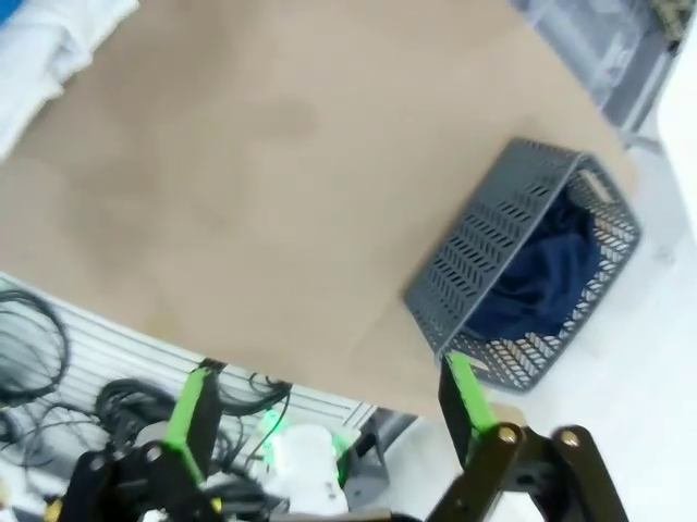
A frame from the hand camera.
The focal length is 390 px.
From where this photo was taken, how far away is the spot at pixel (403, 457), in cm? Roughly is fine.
roughly 193 cm
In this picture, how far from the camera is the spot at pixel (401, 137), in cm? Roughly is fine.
roughly 44 cm
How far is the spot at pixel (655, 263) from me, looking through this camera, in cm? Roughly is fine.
roughly 133 cm
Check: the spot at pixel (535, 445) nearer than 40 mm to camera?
no
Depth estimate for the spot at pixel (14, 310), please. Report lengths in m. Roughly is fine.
roughly 0.51 m
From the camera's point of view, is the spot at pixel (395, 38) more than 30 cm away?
yes
